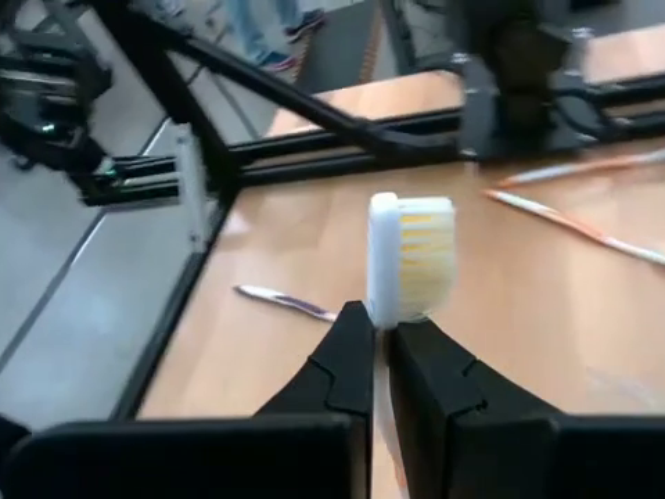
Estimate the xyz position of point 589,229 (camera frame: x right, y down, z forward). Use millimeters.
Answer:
(214, -17, 368)

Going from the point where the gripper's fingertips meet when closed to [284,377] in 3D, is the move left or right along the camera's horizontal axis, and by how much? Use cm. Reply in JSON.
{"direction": "left", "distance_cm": 5.3}

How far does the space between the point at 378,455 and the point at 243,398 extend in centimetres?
13.1

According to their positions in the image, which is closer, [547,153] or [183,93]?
[547,153]

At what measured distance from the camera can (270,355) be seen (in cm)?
40.7

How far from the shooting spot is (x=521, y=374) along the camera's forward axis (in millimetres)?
319

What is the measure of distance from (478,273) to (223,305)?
0.255 metres

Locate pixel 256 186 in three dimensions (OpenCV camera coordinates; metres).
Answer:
(-0.097, -0.082, 0.583)

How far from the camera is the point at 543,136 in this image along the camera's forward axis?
1.396 feet

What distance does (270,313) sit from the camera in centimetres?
43.8

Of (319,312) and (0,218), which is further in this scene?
(0,218)

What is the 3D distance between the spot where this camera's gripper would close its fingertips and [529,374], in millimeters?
254

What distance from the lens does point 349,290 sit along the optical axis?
0.422 m

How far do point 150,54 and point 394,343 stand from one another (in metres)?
0.475

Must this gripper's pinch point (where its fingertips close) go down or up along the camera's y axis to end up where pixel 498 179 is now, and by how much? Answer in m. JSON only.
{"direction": "up", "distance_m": 0.087}

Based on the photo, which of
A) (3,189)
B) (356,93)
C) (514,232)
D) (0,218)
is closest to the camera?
(514,232)

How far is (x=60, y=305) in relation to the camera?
199.3 cm

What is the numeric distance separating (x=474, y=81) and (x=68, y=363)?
5.937ft

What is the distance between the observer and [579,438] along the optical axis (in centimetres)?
3.5

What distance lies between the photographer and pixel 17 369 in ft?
6.003

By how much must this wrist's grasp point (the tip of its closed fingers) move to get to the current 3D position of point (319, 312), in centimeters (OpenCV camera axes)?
(-2.4, 4.0, 30.7)

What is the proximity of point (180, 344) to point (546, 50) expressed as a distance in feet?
1.421

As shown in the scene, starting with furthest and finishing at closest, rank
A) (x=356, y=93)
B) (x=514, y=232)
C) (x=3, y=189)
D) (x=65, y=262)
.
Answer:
(x=3, y=189), (x=65, y=262), (x=356, y=93), (x=514, y=232)

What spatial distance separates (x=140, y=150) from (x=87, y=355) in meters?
1.392

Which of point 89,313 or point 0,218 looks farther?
point 0,218

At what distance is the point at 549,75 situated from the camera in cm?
39.1

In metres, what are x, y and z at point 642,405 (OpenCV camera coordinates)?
(0.197, 0.099, 0.280)
